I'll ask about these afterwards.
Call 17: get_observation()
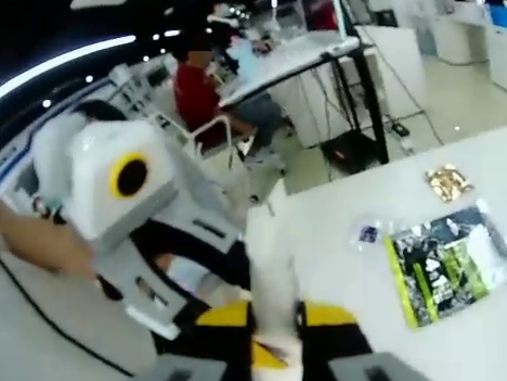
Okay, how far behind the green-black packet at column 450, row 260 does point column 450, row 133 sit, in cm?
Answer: 100 cm
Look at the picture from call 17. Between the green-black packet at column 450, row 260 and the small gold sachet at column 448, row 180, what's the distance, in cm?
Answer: 13 cm
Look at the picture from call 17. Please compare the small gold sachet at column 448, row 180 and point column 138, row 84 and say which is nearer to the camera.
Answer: the small gold sachet at column 448, row 180
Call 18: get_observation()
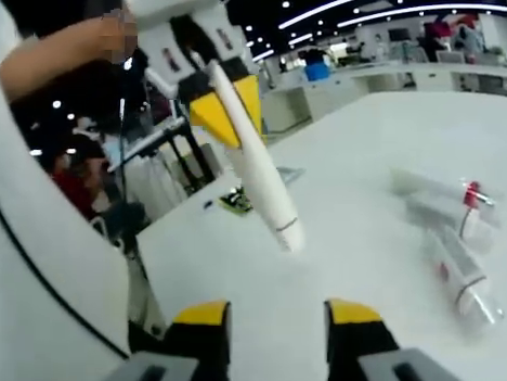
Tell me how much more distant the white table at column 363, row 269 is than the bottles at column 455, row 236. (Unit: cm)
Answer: 6 cm
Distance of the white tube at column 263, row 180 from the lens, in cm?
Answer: 18 cm
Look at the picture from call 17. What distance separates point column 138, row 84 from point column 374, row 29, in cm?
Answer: 485 cm
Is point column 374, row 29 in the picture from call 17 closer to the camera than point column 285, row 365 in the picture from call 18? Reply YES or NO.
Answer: NO
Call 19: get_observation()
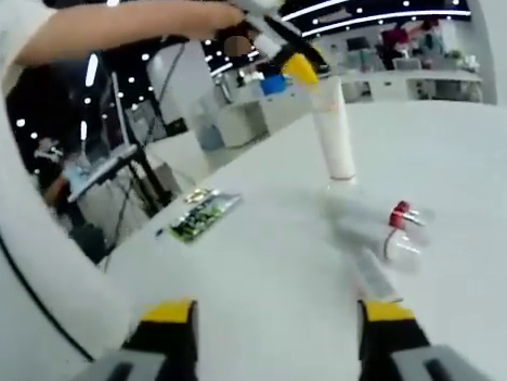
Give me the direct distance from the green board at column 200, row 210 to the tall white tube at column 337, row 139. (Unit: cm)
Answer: 33 cm
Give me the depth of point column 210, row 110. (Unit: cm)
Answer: 403 cm
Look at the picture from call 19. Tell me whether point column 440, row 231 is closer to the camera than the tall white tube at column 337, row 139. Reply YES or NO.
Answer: YES
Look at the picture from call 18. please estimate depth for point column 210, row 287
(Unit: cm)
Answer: 26 cm
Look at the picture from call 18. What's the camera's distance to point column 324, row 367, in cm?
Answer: 13 cm
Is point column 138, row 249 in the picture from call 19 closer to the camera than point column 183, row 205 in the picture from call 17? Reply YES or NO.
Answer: NO
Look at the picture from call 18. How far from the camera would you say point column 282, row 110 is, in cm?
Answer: 369 cm
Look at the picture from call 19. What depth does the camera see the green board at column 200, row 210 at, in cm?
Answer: 50 cm
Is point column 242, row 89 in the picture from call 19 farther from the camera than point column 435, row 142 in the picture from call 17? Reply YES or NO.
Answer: YES
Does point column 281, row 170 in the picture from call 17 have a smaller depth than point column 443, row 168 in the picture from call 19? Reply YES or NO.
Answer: NO
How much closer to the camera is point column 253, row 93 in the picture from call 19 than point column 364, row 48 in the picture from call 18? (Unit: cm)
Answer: 89 cm
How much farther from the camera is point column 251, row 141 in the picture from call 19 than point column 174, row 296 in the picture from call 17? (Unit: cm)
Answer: 382 cm
